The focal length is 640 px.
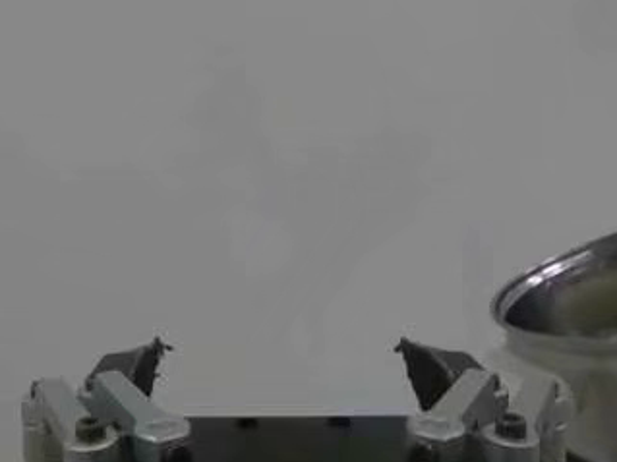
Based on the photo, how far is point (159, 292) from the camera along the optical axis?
0.638m

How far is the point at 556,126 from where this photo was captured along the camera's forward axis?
683 mm

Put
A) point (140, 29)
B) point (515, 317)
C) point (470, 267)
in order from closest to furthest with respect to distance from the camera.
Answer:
1. point (515, 317)
2. point (140, 29)
3. point (470, 267)

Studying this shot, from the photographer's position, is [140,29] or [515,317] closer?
[515,317]

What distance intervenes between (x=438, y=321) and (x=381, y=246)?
0.322ft

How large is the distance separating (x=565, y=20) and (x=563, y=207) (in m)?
0.195

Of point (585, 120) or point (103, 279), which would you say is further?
point (585, 120)

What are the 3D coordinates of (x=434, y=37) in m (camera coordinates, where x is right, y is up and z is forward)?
(0.128, 0.199, 0.664)

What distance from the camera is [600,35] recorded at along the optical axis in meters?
0.685

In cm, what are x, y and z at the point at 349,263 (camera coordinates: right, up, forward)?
(4.0, -3.3, 66.2)

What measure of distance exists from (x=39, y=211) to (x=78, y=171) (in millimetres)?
56

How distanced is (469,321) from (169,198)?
335 mm

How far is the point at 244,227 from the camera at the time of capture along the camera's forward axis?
646mm

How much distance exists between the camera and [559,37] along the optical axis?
68.0 centimetres

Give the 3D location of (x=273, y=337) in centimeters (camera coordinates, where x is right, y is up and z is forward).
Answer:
(-3.7, -10.8, 65.6)

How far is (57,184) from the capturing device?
61.7 centimetres

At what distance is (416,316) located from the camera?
0.674 metres

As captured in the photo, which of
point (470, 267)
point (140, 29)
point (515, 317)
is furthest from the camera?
point (470, 267)

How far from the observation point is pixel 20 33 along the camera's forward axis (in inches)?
23.78

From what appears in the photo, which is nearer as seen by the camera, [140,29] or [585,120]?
[140,29]

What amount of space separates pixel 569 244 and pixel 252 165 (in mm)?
341

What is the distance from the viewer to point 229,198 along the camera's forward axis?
25.29 inches

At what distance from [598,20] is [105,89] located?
1.694 ft
